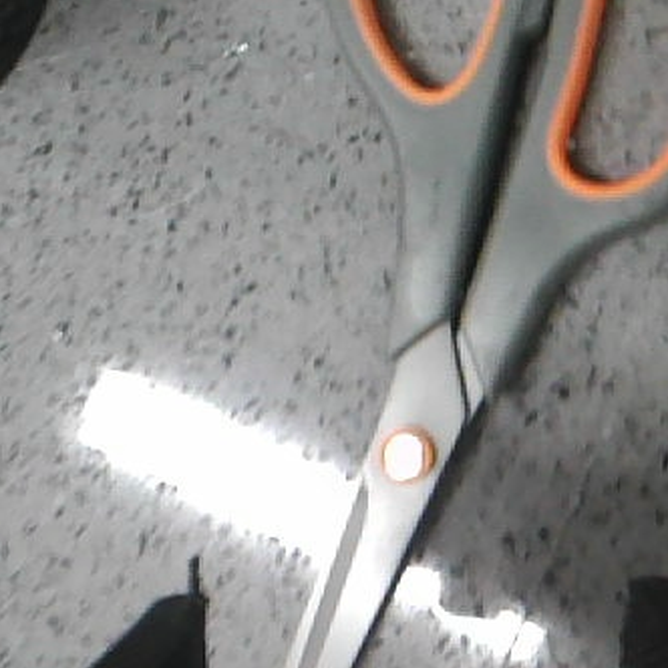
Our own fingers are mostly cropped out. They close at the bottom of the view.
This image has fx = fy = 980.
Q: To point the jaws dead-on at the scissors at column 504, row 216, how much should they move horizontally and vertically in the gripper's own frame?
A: right: 15 mm / up: 39 mm
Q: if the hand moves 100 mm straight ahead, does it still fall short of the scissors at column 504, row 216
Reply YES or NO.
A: NO
